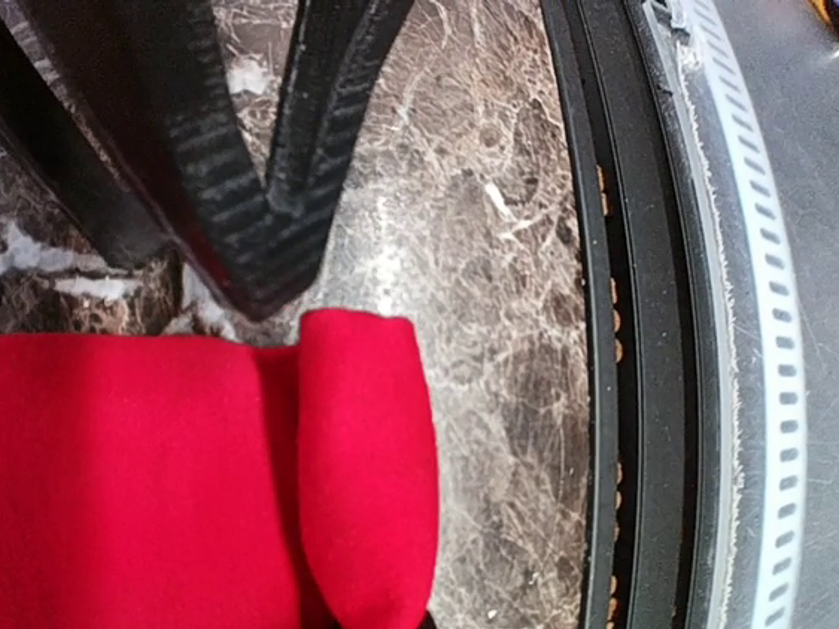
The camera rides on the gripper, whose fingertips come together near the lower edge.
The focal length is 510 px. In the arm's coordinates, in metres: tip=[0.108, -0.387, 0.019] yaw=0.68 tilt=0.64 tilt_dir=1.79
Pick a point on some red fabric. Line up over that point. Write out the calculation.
Red fabric: pixel (148, 517)
Going straight down, the gripper lands at: (366, 610)
Error right in the picture ≈ -0.043 m
Error up in the picture ≈ 0.023 m
Picture right, in the arm's axes = (cos(yaw), sin(yaw)) = (cos(0.68), sin(0.68)) = (0.778, 0.629)
Picture up, in the arm's axes = (-sin(yaw), cos(yaw)) = (-0.629, 0.778)
Move = error right · picture right + error up · picture up = -0.043 · (0.778, 0.629) + 0.023 · (-0.629, 0.778) = (-0.048, -0.009) m
Goal = tip + move = (0.108, -0.387) + (-0.048, -0.009) = (0.060, -0.396) m
Length of the move = √((-0.048)² + (-0.009)²) = 0.049 m
Lined up already (within 0.02 m)? 0.049 ≥ 0.02, so no
